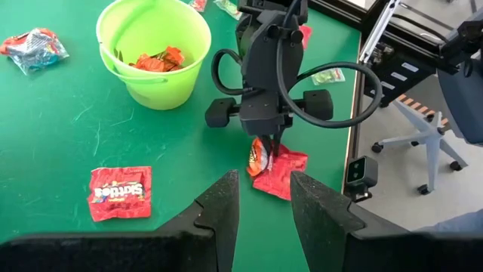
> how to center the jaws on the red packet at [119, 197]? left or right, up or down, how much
left by 178 mm, down by 131 mm
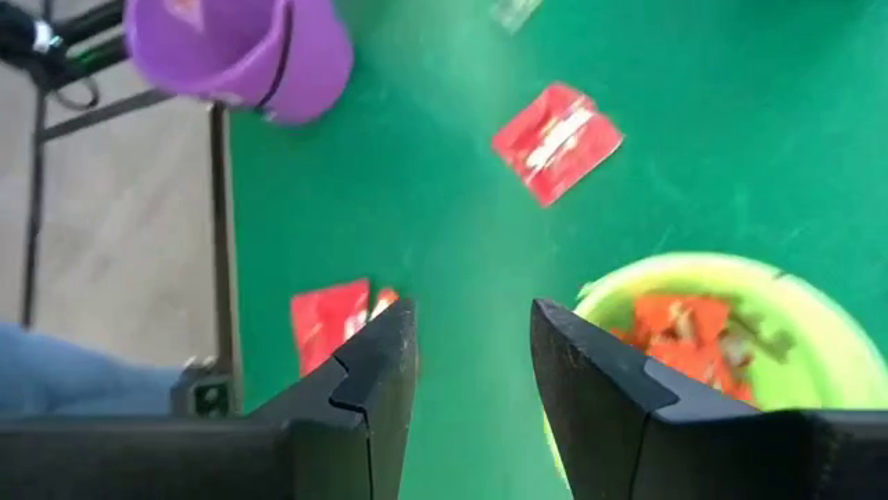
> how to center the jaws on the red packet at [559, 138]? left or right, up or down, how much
right by 83 mm, up by 11 mm
